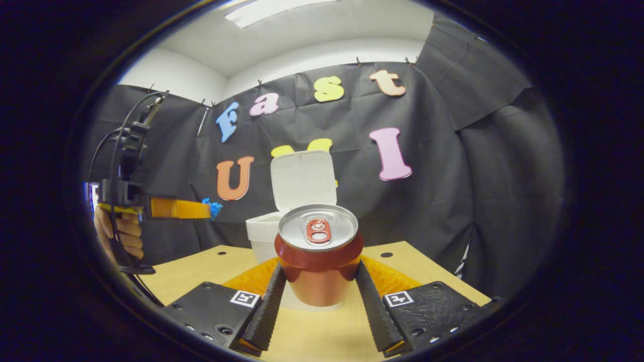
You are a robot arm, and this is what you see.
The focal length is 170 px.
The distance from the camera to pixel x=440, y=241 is 62.1 centimeters.
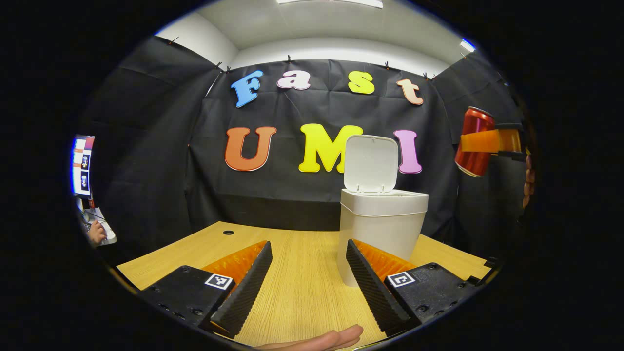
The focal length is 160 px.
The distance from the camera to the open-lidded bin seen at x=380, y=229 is 27.8 centimeters.
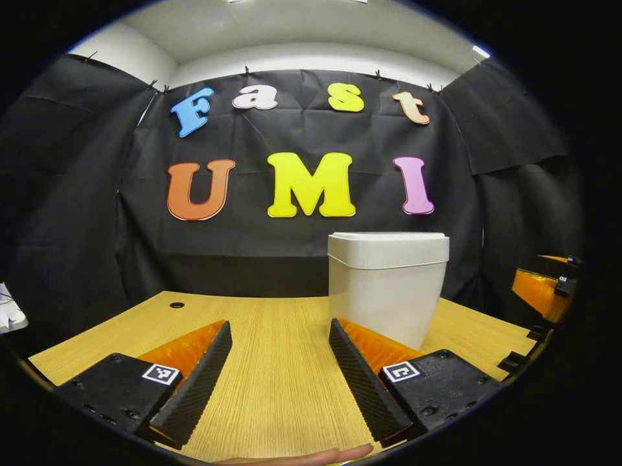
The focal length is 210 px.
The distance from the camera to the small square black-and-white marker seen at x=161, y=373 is 5.2 centimeters.
